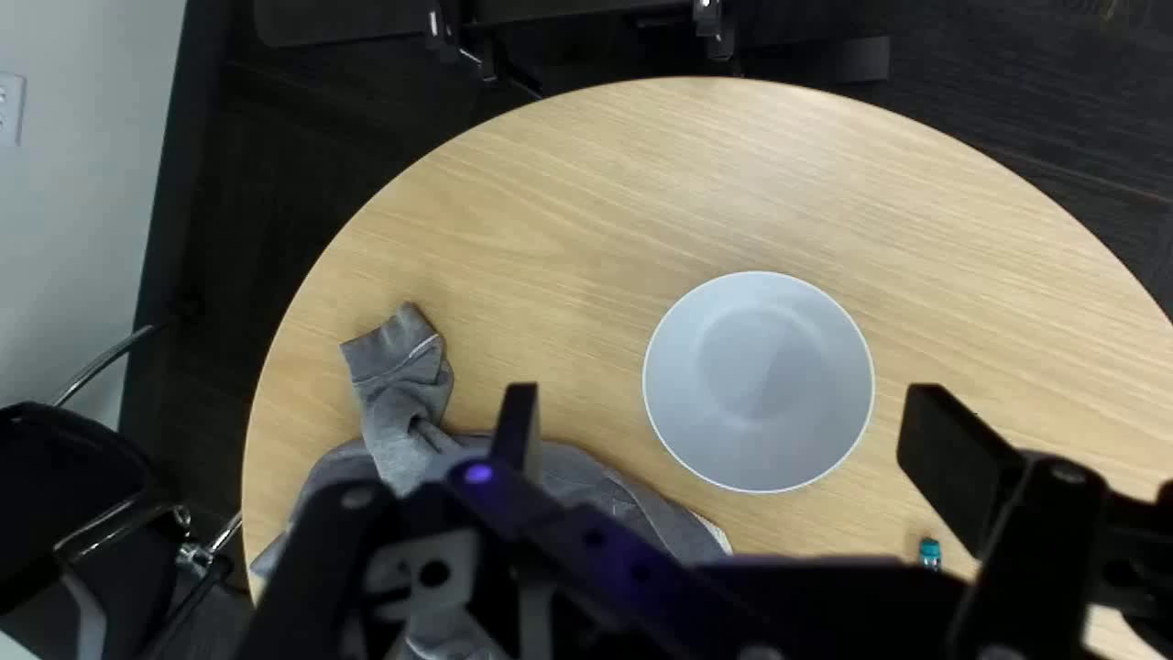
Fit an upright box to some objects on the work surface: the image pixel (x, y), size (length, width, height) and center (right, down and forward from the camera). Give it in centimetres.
1. white bowl: [754, 381]; [16.5, 16.5, 6.1]; [13.2, 3.7, 53.4] cm

